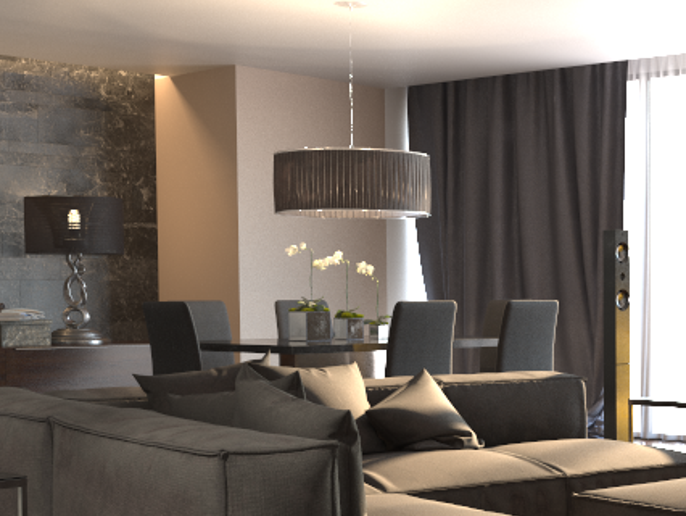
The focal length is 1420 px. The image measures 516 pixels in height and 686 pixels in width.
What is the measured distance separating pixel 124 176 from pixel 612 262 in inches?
200

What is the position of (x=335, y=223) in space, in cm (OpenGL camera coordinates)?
(-4, 24, -1030)

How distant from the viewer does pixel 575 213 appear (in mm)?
9742

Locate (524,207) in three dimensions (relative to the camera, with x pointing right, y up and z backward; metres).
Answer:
(1.25, 0.36, -9.95)

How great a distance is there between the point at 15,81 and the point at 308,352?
3.99 m

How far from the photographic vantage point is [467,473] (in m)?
4.59

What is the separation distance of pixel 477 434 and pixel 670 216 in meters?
4.34

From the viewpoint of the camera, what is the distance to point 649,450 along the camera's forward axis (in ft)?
16.5

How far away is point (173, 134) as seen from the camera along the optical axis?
10.3 metres

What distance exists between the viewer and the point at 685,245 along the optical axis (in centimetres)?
922

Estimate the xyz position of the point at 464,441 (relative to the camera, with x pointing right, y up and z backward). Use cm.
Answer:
(42, -64, -497)

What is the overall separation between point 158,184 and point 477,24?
323 centimetres

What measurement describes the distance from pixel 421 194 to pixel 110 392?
2.87m

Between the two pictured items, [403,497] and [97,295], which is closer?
[403,497]

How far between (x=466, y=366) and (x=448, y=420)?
5149mm

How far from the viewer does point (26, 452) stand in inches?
158

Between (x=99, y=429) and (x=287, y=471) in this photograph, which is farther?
(x=99, y=429)

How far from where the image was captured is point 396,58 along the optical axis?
367 inches

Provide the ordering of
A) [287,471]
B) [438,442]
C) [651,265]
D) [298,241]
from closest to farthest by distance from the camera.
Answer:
1. [287,471]
2. [438,442]
3. [651,265]
4. [298,241]

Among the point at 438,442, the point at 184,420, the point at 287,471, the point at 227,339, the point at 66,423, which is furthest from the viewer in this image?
the point at 227,339

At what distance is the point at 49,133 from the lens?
10.0 meters

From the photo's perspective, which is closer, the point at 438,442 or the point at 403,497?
the point at 403,497

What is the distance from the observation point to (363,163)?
723 cm
